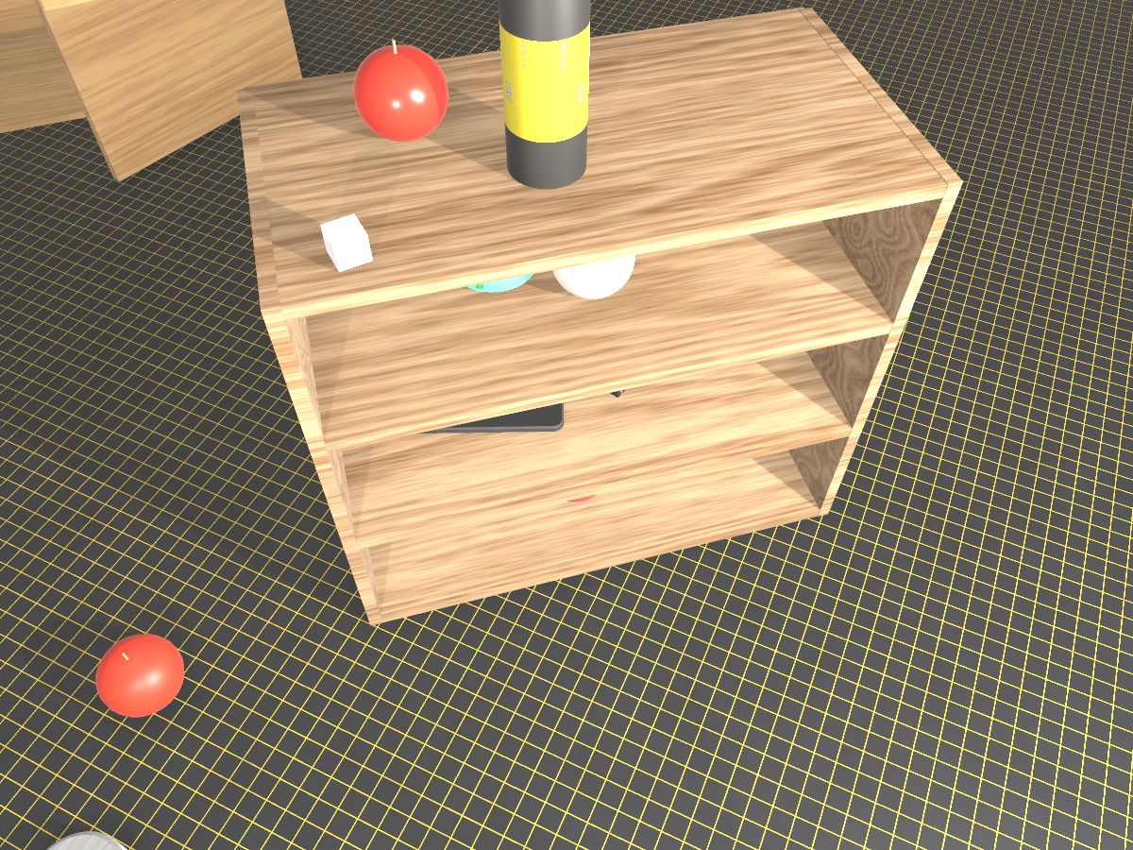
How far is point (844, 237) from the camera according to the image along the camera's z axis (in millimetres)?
858

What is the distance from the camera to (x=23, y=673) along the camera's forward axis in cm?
92.6

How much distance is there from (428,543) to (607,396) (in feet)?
0.832

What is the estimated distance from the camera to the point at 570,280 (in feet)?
2.578

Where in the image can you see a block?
[346, 243]

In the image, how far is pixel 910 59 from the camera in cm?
163.6

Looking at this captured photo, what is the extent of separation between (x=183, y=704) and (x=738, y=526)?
0.593 metres

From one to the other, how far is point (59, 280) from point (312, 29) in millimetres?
701

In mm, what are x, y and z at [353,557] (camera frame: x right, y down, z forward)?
(-195, 121, 856)

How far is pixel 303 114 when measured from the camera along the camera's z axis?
746mm

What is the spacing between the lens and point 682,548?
101.6 centimetres

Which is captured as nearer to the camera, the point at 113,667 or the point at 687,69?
the point at 687,69

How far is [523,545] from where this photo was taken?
3.300ft

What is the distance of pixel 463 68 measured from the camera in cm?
78.9

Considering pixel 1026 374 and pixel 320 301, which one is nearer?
pixel 320 301

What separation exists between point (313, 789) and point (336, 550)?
25.3 cm

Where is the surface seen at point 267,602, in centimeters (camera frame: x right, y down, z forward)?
(-31.1, 18.5, 97.6)

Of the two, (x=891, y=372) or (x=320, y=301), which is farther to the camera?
(x=891, y=372)
